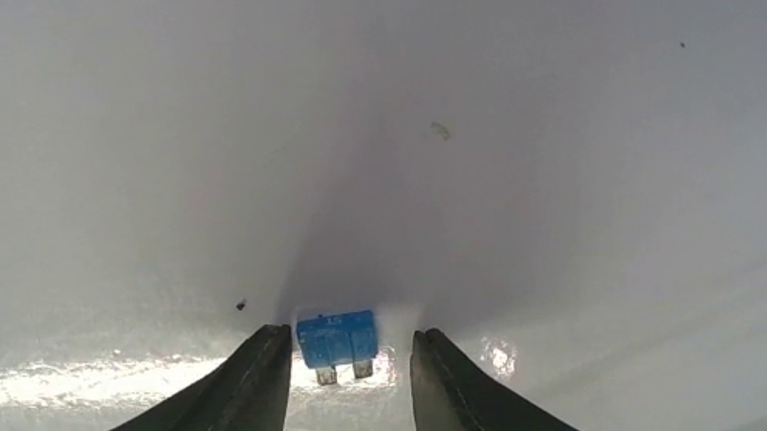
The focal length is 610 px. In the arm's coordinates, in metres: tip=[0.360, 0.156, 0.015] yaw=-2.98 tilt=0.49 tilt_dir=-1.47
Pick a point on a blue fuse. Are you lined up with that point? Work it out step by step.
Blue fuse: at (334, 340)
Spot straight below the gripper: (338, 338)
Gap right in the picture ≈ -0.001 m
Gap up in the picture ≈ -0.001 m
Picture right, in the arm's axes = (cos(yaw), sin(yaw)) = (cos(-2.98), sin(-2.98)) = (-0.987, -0.161)
Picture up, in the arm's axes = (-sin(yaw), cos(yaw)) = (0.161, -0.987)
Move = gap right × picture right + gap up × picture up = -0.001 × (-0.987, -0.161) + (-0.001) × (0.161, -0.987) = (0.001, 0.001) m
Target = tip + move = (0.360, 0.156) + (0.001, 0.001) = (0.361, 0.157) m
Distance to move = √(0.001² + 0.001²) = 0.001 m
Lined up (within 0.02 m)? 0.001 < 0.02, so yes
